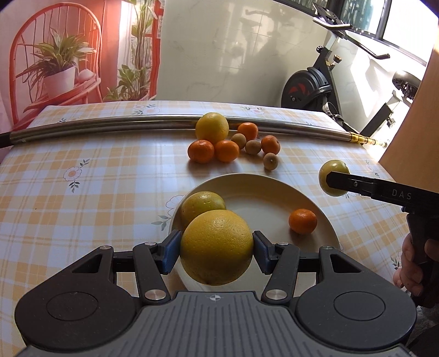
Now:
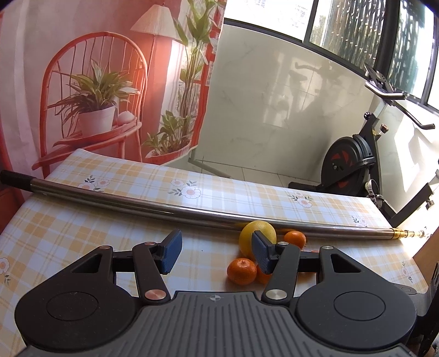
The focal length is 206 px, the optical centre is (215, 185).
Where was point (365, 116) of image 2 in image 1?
[318, 49]
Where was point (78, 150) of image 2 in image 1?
[47, 107]
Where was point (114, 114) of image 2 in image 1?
[74, 73]
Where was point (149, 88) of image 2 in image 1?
[104, 46]
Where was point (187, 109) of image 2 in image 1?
[142, 61]
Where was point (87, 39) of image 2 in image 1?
[45, 12]
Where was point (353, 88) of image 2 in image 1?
[306, 27]
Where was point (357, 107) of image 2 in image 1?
[310, 43]
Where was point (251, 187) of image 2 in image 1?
[205, 103]
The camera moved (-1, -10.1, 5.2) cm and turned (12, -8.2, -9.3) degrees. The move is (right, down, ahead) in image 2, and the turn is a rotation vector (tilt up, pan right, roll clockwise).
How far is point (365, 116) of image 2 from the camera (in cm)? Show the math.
Same point in image 1: (318, 49)
Lens distortion: too large to triangulate
Depth ≈ 96.1 cm
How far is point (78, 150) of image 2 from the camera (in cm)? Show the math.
Same point in image 1: (47, 107)
Lens distortion: too large to triangulate
Depth ≈ 45.1 cm
